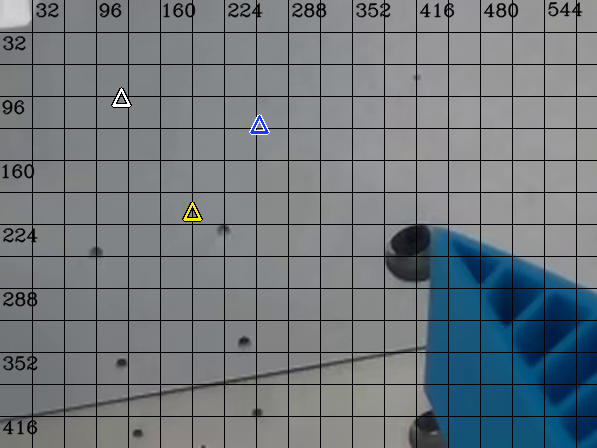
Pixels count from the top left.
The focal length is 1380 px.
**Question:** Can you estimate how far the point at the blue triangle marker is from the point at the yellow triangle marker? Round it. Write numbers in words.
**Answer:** three centimetres

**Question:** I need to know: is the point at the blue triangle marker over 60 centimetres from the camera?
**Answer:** no

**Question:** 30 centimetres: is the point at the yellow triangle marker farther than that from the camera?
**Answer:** yes

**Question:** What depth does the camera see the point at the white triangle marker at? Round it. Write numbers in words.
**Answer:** thirty-six centimetres

